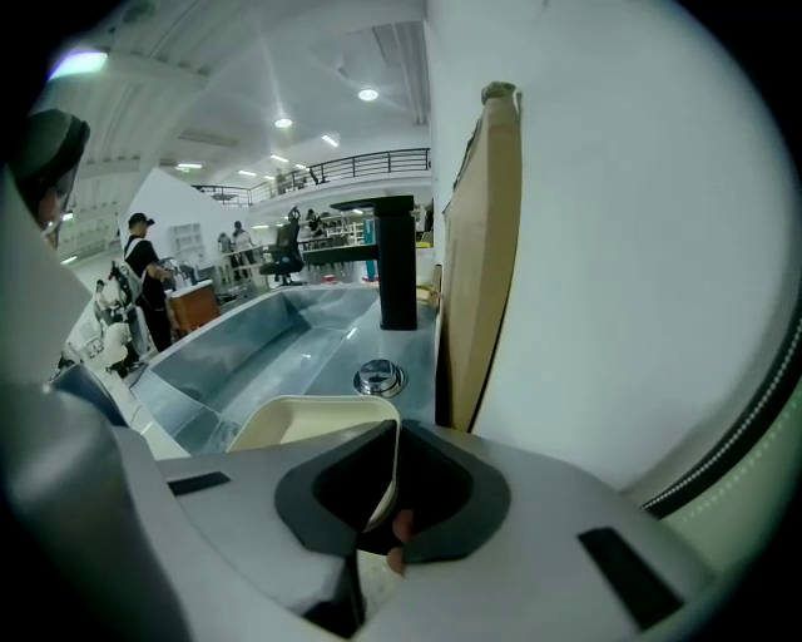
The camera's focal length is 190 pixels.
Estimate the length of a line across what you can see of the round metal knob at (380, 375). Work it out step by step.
Actual span ≈ 3.7 cm
Endpoints: (377, 395), (383, 359)
Span in pixels = √((383 - 377)² + (395 - 359)²) = 36 px
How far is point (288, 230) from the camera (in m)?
2.156
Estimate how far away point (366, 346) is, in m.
0.243
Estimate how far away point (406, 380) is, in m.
0.185
